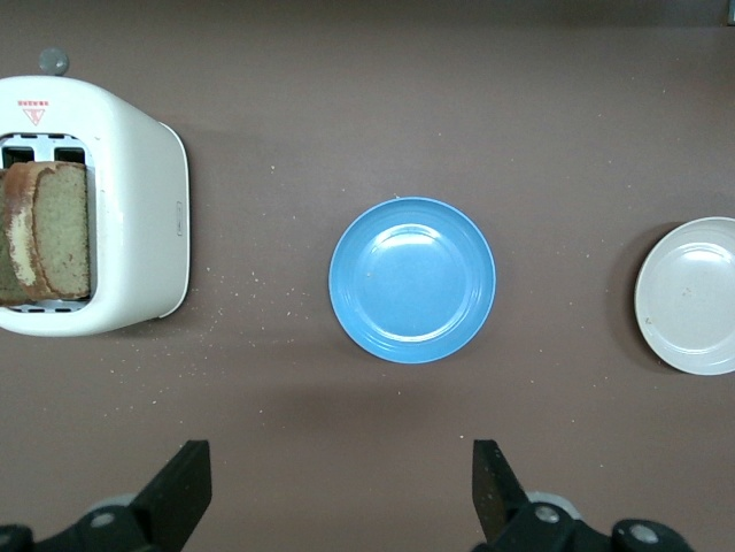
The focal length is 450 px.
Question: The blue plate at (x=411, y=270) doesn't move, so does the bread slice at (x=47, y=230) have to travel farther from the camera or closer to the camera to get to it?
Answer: farther

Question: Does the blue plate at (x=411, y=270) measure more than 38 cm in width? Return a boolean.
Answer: False

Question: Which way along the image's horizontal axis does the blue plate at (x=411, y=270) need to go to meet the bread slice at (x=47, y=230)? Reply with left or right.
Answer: left

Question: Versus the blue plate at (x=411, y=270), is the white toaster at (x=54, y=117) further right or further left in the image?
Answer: left

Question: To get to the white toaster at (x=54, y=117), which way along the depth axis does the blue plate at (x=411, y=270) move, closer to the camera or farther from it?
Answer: closer

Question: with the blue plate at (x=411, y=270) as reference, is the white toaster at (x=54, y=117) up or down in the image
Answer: up

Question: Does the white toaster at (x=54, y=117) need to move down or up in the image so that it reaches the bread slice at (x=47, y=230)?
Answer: down

